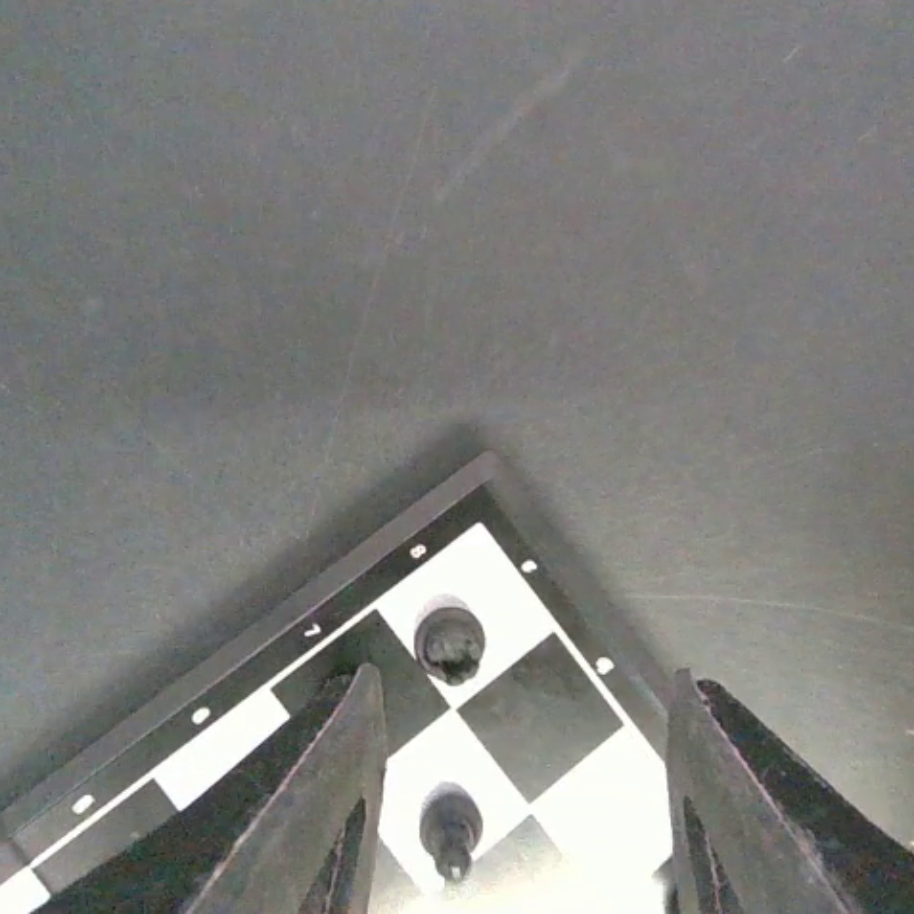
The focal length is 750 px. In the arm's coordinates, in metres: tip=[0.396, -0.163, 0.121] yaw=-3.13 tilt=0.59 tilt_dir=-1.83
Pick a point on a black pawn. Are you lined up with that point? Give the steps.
Black pawn: at (451, 826)
Where the gripper would land: (468, 640)
Error right in the image ≈ -0.003 m
Error up in the image ≈ -0.043 m
Image right, in the arm's axes = (cos(yaw), sin(yaw)) = (cos(-3.13), sin(-3.13)) = (-1.000, -0.012)
Image up, in the arm's axes = (-sin(yaw), cos(yaw)) = (0.012, -1.000)
Move = error right * image right + error up * image up = -0.003 * (-1.000, -0.012) + (-0.043) * (0.012, -1.000) = (0.002, 0.043) m
Target = tip + move = (0.396, -0.163) + (0.002, 0.043) = (0.398, -0.120) m
Length of the move = sqrt(0.002^2 + 0.043^2) = 0.043 m
Lined up (within 0.02 m)? 0.043 >= 0.02, so no
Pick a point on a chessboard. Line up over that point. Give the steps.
Chessboard: at (548, 736)
Where the gripper would land: (468, 640)
Error right in the image ≈ 0.021 m
Error up in the image ≈ -0.024 m
Image right, in the arm's axes = (cos(yaw), sin(yaw)) = (cos(-3.13), sin(-3.13)) = (-1.000, -0.012)
Image up, in the arm's axes = (-sin(yaw), cos(yaw)) = (0.012, -1.000)
Move = error right * image right + error up * image up = 0.021 * (-1.000, -0.012) + (-0.024) * (0.012, -1.000) = (-0.021, 0.024) m
Target = tip + move = (0.396, -0.163) + (-0.021, 0.024) = (0.375, -0.139) m
Length of the move = sqrt((-0.021)^2 + 0.024^2) = 0.032 m
Lined up before the move (within 0.02 m)? 0.032 >= 0.02, so no
